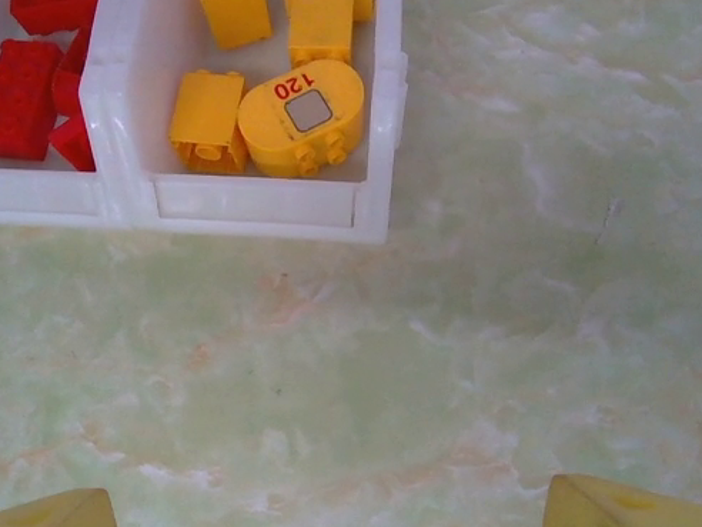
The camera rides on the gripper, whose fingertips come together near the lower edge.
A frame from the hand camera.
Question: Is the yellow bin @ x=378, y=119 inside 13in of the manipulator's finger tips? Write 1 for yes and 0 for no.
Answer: 1

